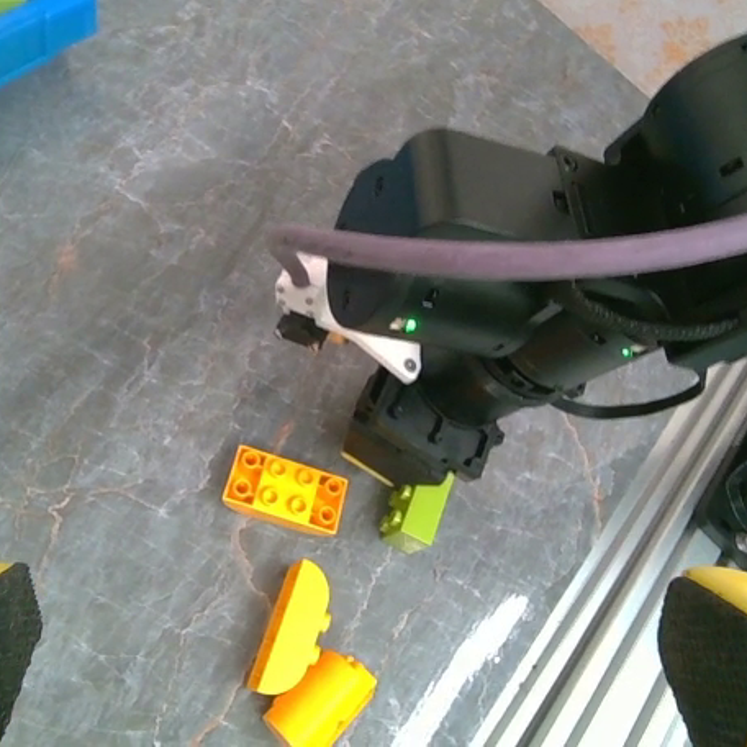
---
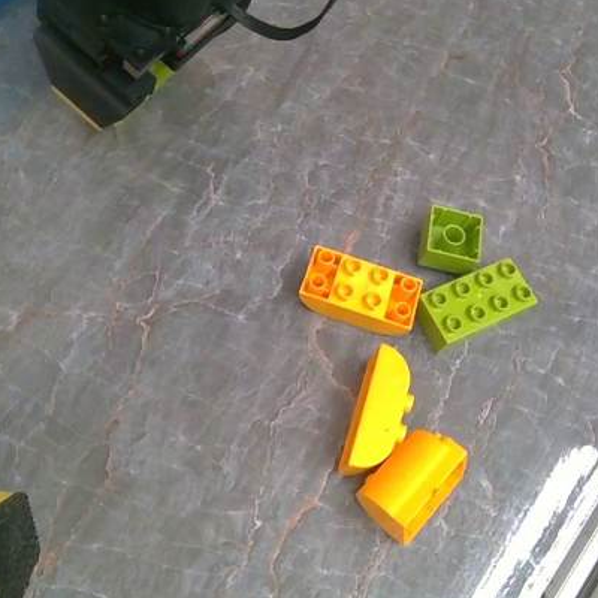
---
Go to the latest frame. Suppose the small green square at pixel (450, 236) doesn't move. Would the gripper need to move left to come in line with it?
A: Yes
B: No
B

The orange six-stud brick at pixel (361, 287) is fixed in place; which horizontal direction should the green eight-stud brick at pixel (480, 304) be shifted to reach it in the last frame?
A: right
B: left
B

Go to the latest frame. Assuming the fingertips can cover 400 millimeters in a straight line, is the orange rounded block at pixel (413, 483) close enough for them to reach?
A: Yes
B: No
A

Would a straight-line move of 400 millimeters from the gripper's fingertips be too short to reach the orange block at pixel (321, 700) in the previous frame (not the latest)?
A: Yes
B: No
B

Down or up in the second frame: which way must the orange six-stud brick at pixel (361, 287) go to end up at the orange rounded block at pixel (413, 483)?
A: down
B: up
A

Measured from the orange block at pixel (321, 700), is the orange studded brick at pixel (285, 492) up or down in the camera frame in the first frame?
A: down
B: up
B

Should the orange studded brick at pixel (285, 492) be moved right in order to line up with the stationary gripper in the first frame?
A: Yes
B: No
A

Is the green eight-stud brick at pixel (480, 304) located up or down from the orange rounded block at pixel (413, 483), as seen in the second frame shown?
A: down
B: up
B

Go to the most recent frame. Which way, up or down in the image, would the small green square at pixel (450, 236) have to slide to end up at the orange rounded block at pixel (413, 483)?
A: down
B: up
A

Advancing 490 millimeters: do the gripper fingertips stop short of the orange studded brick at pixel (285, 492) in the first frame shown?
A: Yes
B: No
B

